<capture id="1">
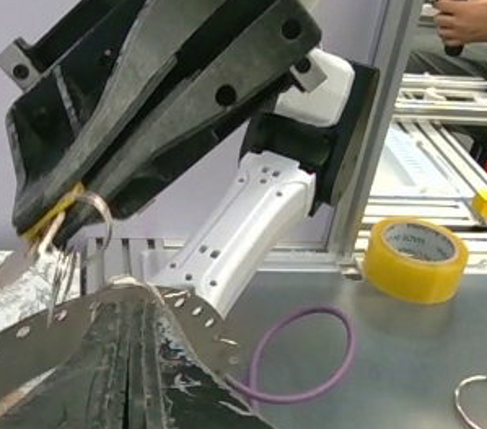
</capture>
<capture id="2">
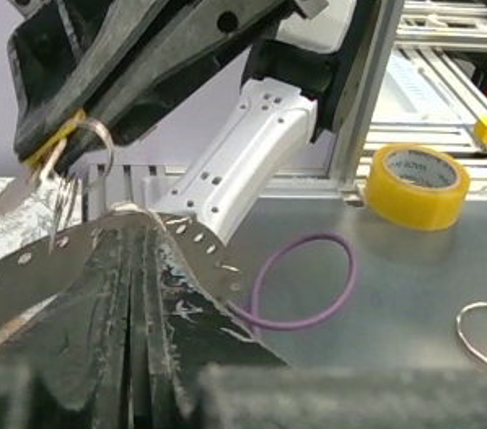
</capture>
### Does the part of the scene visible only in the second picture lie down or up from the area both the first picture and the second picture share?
down

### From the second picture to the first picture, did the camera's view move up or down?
up

